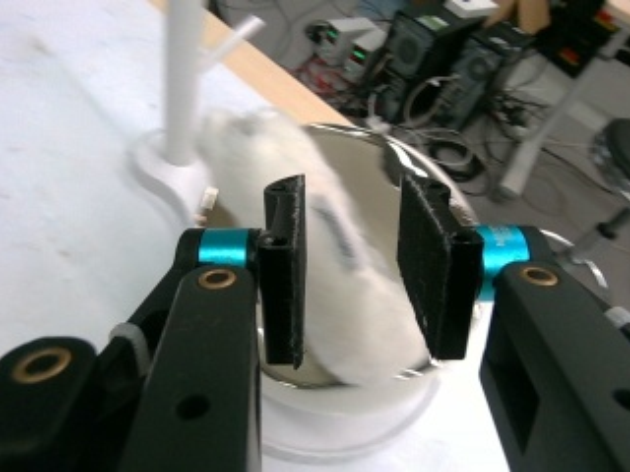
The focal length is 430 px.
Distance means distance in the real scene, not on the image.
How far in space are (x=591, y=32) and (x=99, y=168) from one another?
2624mm

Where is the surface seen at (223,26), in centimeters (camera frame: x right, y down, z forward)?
(-10.2, -23.3, 47.4)

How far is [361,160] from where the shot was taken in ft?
0.673

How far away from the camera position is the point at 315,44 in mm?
1686

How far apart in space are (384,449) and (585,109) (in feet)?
7.248

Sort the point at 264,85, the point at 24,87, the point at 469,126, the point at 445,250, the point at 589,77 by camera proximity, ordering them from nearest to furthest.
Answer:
the point at 445,250
the point at 24,87
the point at 264,85
the point at 589,77
the point at 469,126

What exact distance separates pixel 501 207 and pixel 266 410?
54.83 inches

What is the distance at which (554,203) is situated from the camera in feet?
5.014

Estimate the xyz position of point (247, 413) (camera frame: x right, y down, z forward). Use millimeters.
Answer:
(-8, 20, 47)

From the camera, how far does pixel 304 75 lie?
62.08 inches

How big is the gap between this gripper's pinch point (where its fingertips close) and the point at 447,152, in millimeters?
1527

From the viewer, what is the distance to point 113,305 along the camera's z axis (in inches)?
9.33

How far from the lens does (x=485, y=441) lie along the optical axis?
0.244 metres

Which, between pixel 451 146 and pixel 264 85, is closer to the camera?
pixel 264 85

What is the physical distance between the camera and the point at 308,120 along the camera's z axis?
1.292 ft

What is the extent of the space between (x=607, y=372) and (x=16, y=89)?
1.286 feet

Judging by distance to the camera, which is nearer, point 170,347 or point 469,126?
point 170,347

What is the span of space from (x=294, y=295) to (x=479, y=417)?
0.218 meters

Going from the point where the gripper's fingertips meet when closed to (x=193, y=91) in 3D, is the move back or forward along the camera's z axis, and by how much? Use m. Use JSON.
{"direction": "forward", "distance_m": 0.146}

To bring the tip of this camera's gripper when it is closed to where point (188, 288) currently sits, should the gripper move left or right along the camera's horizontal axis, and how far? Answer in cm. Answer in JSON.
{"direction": "left", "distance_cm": 3.0}

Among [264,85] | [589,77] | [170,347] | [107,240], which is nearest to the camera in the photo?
[170,347]

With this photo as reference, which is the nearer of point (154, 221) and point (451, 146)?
point (154, 221)

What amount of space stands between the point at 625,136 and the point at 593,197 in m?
0.936

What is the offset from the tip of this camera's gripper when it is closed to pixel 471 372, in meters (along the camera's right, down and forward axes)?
(0.089, 0.080, 0.157)

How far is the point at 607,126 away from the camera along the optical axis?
2.772 ft

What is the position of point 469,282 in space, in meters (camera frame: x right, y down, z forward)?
(0.031, 0.009, 0.085)

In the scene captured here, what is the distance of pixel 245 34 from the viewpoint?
0.831 ft
